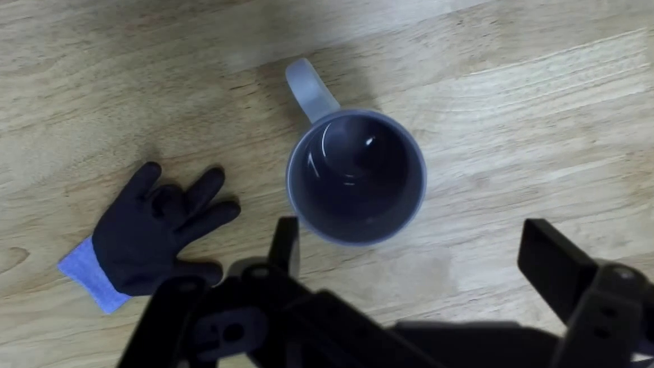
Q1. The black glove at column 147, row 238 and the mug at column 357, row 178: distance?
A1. 20.3 cm

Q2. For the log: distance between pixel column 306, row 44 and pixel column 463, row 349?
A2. 30.4 cm

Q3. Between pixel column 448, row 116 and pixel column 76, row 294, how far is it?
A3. 40.5 cm

